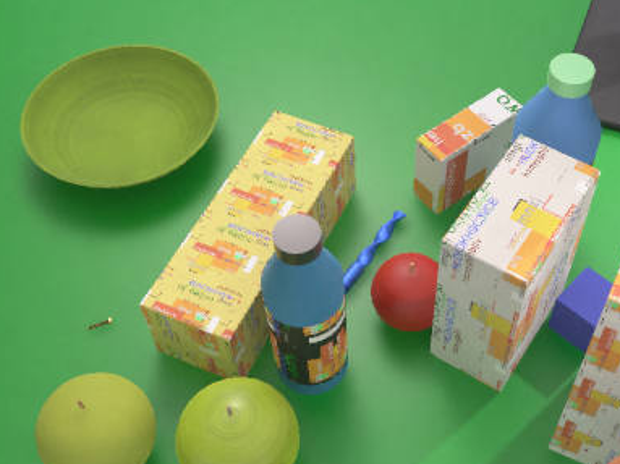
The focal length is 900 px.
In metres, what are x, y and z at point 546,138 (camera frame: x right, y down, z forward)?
(0.164, -0.065, 0.614)

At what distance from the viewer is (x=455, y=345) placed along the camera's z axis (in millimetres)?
646

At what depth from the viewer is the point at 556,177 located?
0.585 metres

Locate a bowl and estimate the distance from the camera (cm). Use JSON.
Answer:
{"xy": [120, 115], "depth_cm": 84.1}

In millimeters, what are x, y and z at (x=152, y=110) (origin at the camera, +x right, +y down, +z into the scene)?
(-144, -112, 843)

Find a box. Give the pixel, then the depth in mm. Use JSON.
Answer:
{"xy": [509, 259], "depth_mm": 548}

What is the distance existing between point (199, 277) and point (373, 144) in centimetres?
23.5

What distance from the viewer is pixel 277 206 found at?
2.254ft

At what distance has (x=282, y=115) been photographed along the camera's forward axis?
74.3 centimetres

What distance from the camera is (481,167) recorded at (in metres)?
0.751

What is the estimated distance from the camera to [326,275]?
1.864 ft

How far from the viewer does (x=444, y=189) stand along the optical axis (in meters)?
0.735

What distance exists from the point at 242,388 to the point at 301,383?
7.2 centimetres

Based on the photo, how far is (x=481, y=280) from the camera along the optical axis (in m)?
0.565
